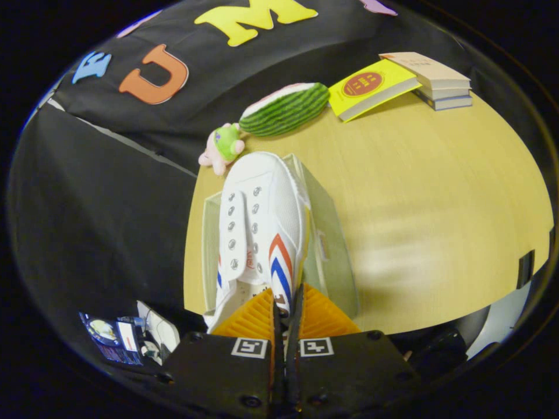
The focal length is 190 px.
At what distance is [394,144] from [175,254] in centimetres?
121.6

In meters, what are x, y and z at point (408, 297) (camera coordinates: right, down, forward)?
(0.230, 0.182, 0.239)

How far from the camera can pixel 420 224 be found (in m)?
0.273

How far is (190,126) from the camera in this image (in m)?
0.686

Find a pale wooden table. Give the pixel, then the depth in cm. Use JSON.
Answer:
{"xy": [433, 204], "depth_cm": 26.8}

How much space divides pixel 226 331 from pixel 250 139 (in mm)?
668

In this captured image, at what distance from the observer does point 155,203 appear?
0.874 metres

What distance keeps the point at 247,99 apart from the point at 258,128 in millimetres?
250

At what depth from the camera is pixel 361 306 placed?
281 mm

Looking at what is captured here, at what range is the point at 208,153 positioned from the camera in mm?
577

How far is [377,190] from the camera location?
0.344 m

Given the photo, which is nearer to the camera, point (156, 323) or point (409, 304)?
point (409, 304)

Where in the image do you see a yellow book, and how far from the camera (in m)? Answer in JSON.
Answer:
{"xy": [371, 88], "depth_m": 0.340}

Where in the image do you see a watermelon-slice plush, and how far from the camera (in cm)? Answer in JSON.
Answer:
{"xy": [285, 109], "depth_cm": 43.6}

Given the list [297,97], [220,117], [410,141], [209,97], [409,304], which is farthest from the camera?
[220,117]

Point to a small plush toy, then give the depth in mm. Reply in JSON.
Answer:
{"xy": [223, 148], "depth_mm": 552}

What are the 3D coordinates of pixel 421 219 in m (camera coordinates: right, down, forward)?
(0.265, 0.021, 0.275)

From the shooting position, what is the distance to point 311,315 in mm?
92

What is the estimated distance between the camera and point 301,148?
490mm

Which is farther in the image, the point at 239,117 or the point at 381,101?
the point at 239,117

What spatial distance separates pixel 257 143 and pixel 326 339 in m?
0.640

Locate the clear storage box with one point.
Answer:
(331, 244)

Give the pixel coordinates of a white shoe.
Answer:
(258, 227)
